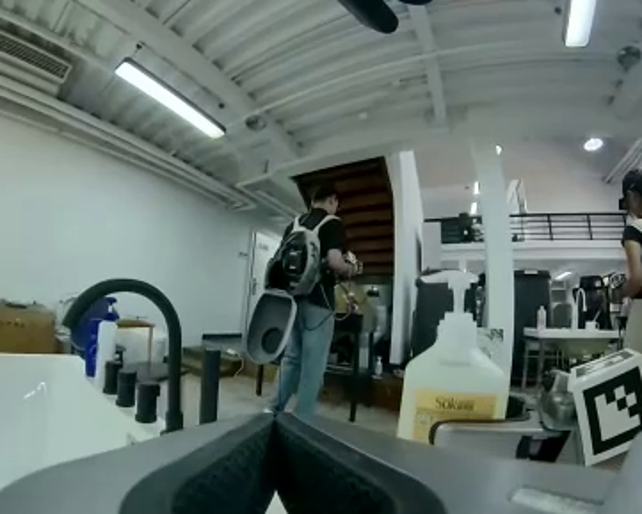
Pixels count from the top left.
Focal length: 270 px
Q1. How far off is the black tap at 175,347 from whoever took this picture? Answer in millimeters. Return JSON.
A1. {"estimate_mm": 418}

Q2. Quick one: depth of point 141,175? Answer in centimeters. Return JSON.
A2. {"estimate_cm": 286.4}

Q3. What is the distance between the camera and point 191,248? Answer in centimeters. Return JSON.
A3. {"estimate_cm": 355.4}

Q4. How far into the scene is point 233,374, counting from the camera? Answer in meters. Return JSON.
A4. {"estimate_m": 2.794}

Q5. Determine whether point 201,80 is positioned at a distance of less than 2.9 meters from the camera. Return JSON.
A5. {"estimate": true}

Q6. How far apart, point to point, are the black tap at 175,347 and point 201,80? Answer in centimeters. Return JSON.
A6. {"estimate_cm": 234.0}

